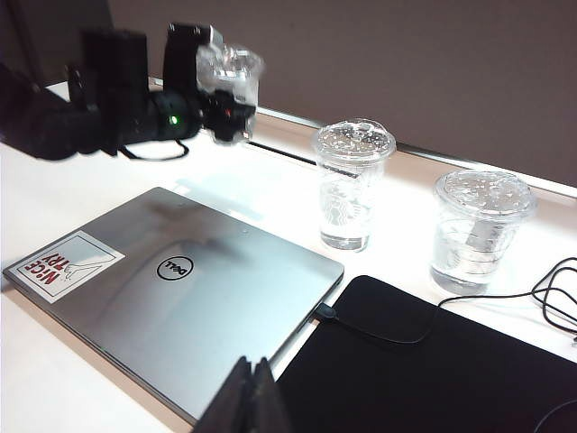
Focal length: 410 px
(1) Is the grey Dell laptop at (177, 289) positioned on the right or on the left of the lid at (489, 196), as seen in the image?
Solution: Left.
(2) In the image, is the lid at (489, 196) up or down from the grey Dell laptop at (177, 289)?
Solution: Up.
